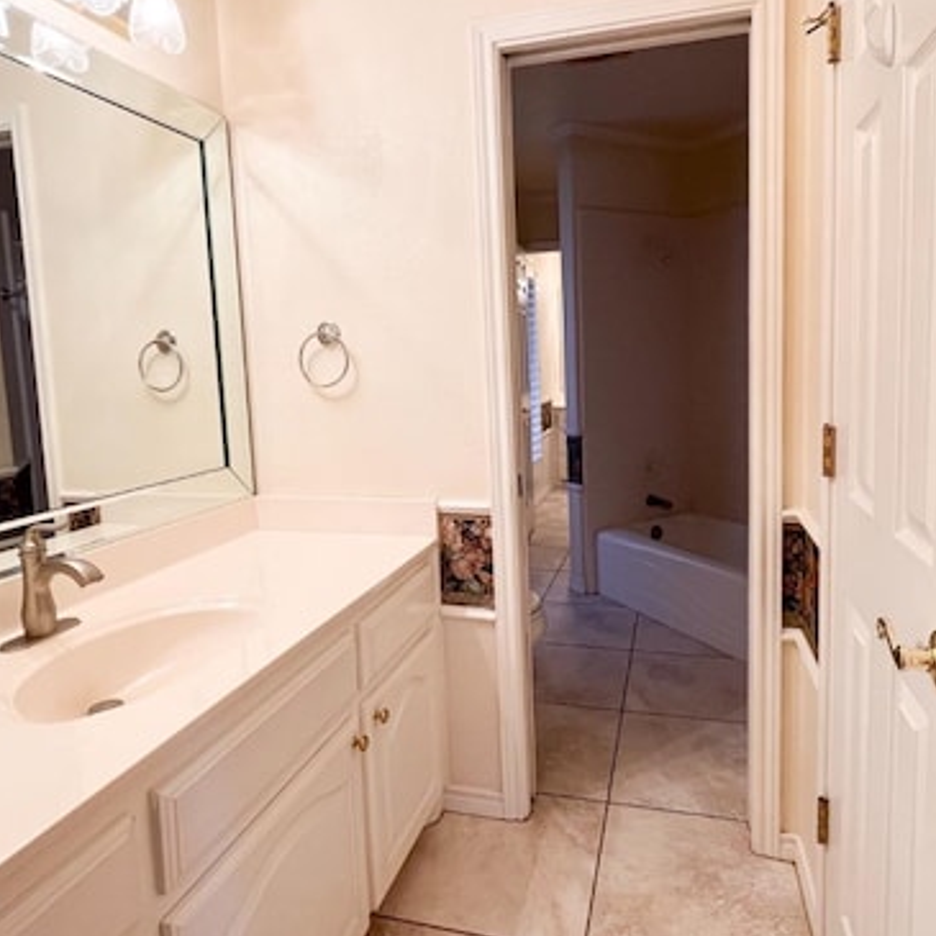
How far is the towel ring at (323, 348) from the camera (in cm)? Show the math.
Edges: (324, 321), (324, 393)
True size: about 19.7 cm
Size in the image = 393 - 321 = 72 px
Focal length: about 670 px
Distance from the camera = focal length * true size / size in the image = 670 * 19.7 / 72 = 183.3 cm
